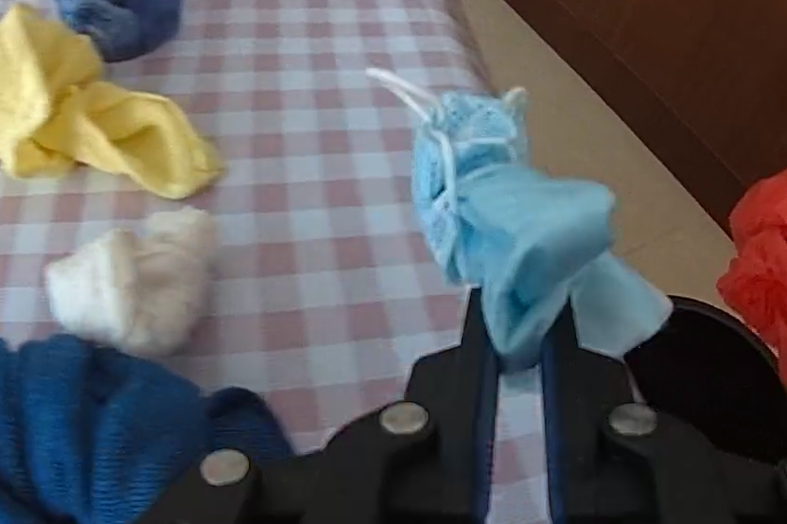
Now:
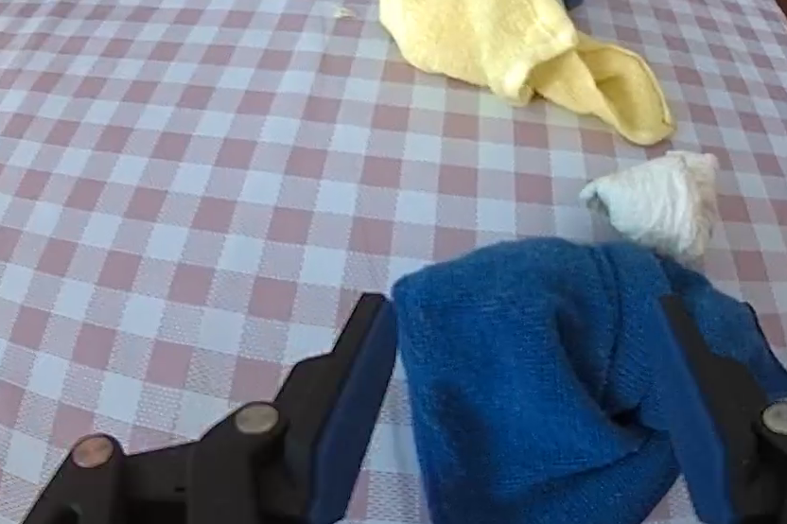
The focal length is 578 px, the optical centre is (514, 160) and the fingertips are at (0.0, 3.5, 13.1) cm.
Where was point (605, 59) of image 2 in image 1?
[130, 111]
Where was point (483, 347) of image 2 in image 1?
out of view
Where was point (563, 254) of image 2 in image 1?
out of view
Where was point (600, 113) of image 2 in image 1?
[127, 172]
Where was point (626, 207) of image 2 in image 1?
[61, 296]
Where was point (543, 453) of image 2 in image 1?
out of view
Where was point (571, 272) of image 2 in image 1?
out of view
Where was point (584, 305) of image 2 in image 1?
out of view
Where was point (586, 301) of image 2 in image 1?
out of view
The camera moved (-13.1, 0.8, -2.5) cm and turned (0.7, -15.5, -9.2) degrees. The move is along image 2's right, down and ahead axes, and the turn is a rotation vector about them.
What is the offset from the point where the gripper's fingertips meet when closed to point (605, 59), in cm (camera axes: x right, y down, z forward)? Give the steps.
Same point in image 1: (130, 111)
Lens distortion: too large to triangulate
Depth by eye ≈ 25.1 cm
Right of the camera = (x - centre x) × depth / focal length = (605 - 514) × 25.1 / 578 = 4.0 cm
Down from the camera = (y - centre y) × depth / focal length = (59 - 160) × 25.1 / 578 = -4.4 cm
From the fingertips = (right, down, depth) - fingertips = (4.0, -4.4, 25.1) - (0.0, 3.5, 13.1) = (4.0, -7.9, 12.0) cm
If I closed now, would that point be between the fingertips? no
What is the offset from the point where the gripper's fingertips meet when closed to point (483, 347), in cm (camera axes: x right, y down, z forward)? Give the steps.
Same point in image 1: out of view, so can't triangulate
Depth by eye ≈ 13.6 cm
Right of the camera ≈ -0.8 cm
Down from the camera ≈ 4.6 cm
From the fingertips = (right, down, depth) - fingertips = (-0.8, 4.6, 13.6) - (0.0, 3.5, 13.1) = (-0.8, 1.1, 0.5) cm
If I closed now, would that point be between the fingertips? maybe
